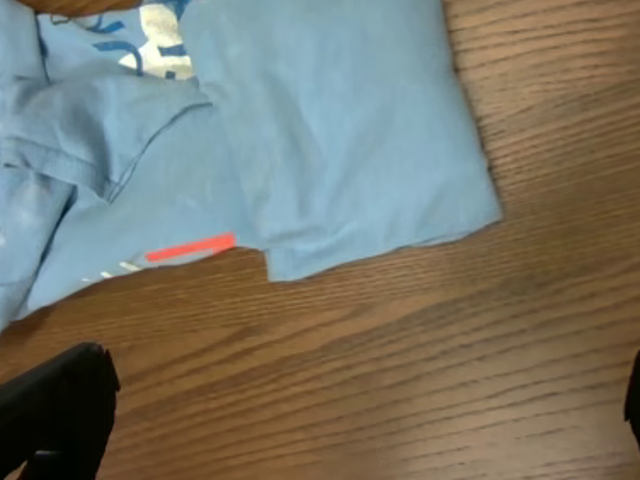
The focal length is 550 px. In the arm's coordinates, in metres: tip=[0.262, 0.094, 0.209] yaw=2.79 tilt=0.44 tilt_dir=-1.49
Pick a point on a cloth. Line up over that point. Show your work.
Cloth: pixel (237, 114)
Spot straight below the gripper: (445, 229)
Offset right in the picture ≈ -0.112 m
Offset up in the picture ≈ 0.059 m
Picture right, in the arm's axes = (cos(yaw), sin(yaw)) = (cos(2.79), sin(2.79)) = (-0.939, 0.344)
Picture up, in the arm's axes = (-sin(yaw), cos(yaw)) = (-0.344, -0.939)
Move = offset right · picture right + offset up · picture up = -0.112 · (-0.939, 0.344) + 0.059 · (-0.344, -0.939) = (0.085, -0.094) m
Target = tip + move = (0.262, 0.094) + (0.085, -0.094) = (0.347, 0.000) m
Distance to move = √(0.085² + (-0.094)²) = 0.127 m
Already lined up (within 0.02 m)? 0.127 ≥ 0.02, so no
